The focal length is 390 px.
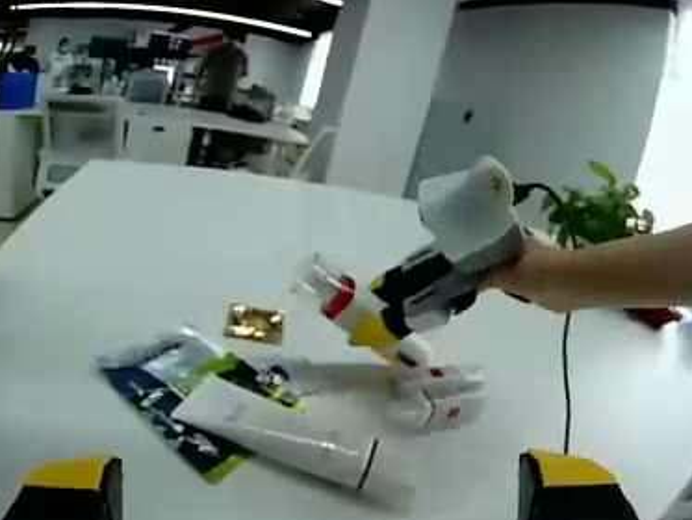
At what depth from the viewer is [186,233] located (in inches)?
24.51

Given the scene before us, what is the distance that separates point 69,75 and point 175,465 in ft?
19.765

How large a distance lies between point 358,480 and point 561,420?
0.299 metres

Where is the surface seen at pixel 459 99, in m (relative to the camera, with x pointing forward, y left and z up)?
(3.559, -1.130, 1.586)

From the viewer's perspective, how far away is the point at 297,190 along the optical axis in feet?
3.574

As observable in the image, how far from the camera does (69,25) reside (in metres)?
4.181

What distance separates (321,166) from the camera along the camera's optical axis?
3043 millimetres

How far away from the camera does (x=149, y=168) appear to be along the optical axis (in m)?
0.960

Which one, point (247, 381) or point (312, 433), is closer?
point (312, 433)

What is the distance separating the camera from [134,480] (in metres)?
0.212

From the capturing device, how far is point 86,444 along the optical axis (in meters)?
0.220

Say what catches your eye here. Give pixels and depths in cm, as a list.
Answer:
- small gold packet (256,324): 43.6 cm

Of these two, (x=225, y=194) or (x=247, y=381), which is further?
(x=225, y=194)

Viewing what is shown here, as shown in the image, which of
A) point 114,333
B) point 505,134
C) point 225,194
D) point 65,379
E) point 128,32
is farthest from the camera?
point 128,32

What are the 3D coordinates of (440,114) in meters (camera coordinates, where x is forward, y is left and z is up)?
(3.771, -0.980, 1.493)

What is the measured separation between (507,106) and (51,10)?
21.499 feet

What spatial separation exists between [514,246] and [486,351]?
271 millimetres

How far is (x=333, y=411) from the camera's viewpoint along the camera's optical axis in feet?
1.115
